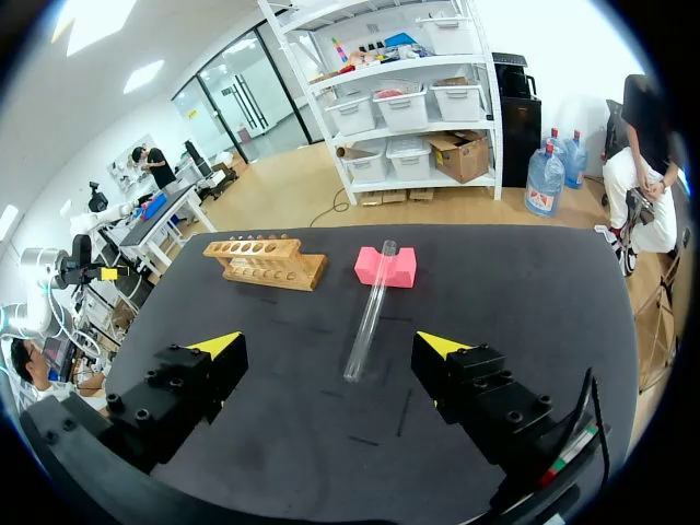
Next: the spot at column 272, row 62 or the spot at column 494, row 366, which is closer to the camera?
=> spot at column 494, row 366
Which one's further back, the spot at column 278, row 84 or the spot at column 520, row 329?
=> spot at column 278, row 84
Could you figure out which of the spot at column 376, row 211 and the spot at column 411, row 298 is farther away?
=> spot at column 376, row 211
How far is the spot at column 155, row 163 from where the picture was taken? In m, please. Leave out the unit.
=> 2.37
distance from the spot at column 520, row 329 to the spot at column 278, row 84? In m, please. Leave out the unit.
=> 3.91
